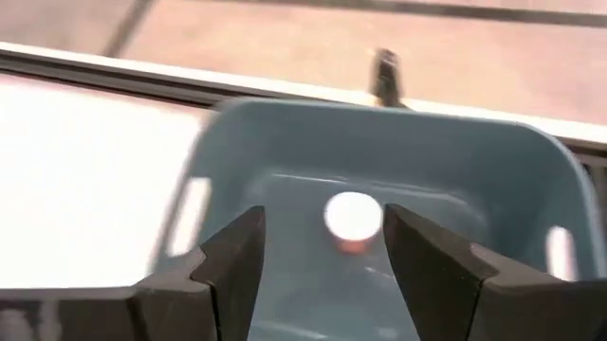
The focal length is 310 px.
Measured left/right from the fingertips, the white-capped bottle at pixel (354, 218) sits 0.017 m to the right.
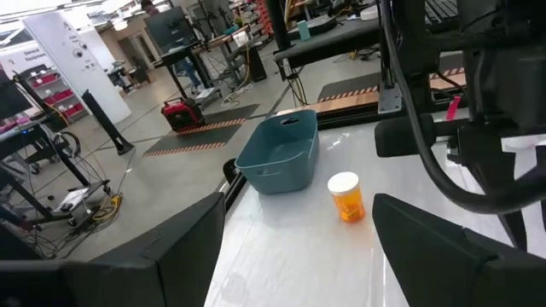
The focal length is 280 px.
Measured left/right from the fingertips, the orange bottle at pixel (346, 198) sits 0.090 m to the right.
